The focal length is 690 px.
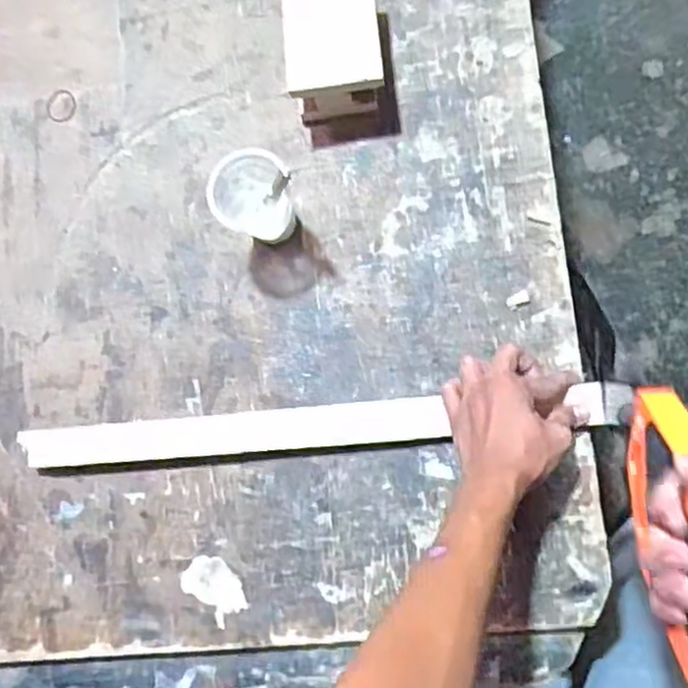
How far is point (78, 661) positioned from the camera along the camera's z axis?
664 millimetres

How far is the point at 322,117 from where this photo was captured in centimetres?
66.9

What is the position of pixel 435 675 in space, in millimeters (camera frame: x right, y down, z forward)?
(49, 177, 367)

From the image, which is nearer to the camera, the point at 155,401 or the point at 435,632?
the point at 435,632

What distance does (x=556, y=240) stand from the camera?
2.070 feet

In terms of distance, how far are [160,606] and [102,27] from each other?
1.920 feet

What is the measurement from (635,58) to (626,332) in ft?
1.824

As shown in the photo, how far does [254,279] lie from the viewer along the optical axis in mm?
670

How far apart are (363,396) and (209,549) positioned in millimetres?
204

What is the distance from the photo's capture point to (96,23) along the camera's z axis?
716mm

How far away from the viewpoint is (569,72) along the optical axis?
54.90 inches

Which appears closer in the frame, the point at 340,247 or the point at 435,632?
the point at 435,632

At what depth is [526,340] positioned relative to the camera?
2.064ft

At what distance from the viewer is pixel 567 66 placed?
139.6 centimetres

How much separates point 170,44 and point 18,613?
58.7 cm

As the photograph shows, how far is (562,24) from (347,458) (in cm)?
116.5

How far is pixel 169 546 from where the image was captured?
2.141 feet

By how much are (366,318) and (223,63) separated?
0.301m

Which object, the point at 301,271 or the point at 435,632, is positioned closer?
the point at 435,632

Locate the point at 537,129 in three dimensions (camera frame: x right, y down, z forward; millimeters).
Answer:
(183, -203, 652)

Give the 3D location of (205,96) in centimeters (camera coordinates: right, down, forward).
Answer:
(-14.0, -25.0, 69.5)
